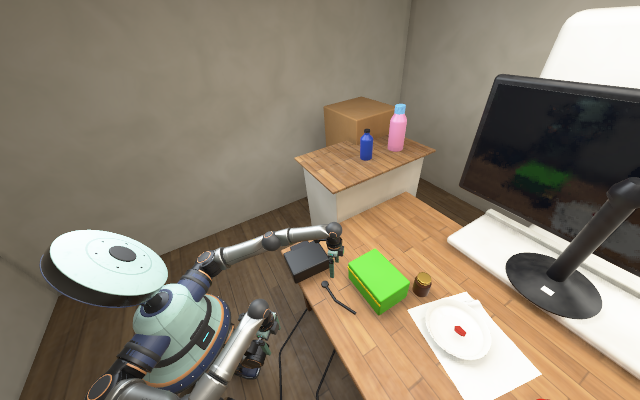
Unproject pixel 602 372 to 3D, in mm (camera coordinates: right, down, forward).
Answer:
(1104, 674, 907)

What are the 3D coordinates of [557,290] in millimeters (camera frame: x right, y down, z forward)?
(1095, 417, 1070)

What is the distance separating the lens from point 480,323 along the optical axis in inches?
41.34

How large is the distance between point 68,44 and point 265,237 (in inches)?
75.36

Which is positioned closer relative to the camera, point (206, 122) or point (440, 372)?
point (440, 372)

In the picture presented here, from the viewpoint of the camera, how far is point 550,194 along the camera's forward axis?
3.578 feet

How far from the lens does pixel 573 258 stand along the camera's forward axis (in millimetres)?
998

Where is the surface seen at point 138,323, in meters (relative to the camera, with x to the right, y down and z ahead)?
(-0.597, 0.406, 0.763)

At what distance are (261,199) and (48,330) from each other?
215.8 centimetres

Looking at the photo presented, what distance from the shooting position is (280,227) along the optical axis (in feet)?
9.098

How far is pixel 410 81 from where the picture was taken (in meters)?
2.917

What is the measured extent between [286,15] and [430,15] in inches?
60.19

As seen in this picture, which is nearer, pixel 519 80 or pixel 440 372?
pixel 440 372

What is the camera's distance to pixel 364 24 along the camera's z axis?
2.414 metres

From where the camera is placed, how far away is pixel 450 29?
2.306 m

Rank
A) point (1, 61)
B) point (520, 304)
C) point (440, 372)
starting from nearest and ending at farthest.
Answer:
point (440, 372) < point (520, 304) < point (1, 61)

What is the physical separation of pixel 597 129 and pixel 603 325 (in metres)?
0.817

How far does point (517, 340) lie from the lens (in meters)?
1.016

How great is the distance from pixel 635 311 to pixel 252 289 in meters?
2.328

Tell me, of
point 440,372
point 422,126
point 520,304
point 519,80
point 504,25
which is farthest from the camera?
point 422,126

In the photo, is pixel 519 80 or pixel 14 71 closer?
pixel 519 80

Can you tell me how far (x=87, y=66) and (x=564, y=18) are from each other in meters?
3.362

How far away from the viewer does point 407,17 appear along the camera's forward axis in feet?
8.576
